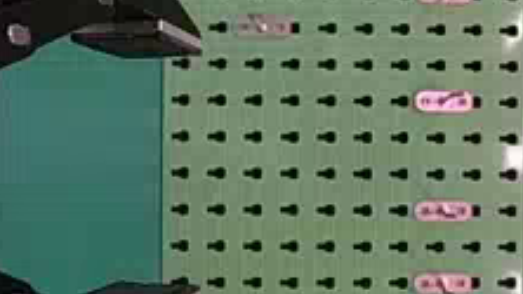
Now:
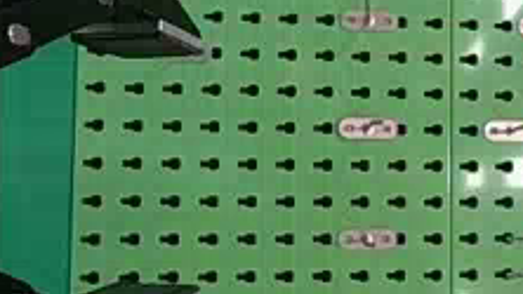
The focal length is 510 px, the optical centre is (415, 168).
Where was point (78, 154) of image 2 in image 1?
[167, 127]
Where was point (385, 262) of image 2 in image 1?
[460, 233]
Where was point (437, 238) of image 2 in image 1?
[511, 210]
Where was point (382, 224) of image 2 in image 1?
[458, 196]
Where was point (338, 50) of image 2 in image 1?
[413, 23]
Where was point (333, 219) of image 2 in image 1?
[409, 191]
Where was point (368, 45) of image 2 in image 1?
[444, 18]
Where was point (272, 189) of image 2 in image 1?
[349, 161]
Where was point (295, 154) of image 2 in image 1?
[372, 126]
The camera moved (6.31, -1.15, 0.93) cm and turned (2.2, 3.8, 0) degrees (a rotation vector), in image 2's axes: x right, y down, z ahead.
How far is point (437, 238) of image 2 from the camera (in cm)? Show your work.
Match in image 1: (511, 210)
Lens distortion: small
Without the rotation = (511, 210) rotated by (-2.2, -3.8, 0) degrees = (477, 229)
Disparity in x = 477 − 437 = 40 px
Pixels from centre = 477 − 415 = 62 px
Depth = (focal length × move right − pixels from centre × move ahead) ÷ disparity = (510 × 6.31 − 62 × 0.93) ÷ 40 = (3218.1 − 57.66) ÷ 40 = 3160.44 ÷ 40 = 79.0 cm
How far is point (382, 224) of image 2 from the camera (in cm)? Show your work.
Match in image 1: (458, 196)
Lens distortion: small
Without the rotation = (458, 196) rotated by (-2.2, -3.8, 0) degrees = (424, 216)
Disparity in x = 424 − 382 = 42 px
Pixels from centre = 424 − 415 = 9 px
Depth = (focal length × move right − pixels from centre × move ahead) ÷ disparity = (510 × 6.31 − 9 × 0.93) ÷ 42 = (3218.1 − 8.37) ÷ 42 = 3209.73 ÷ 42 = 76.4 cm
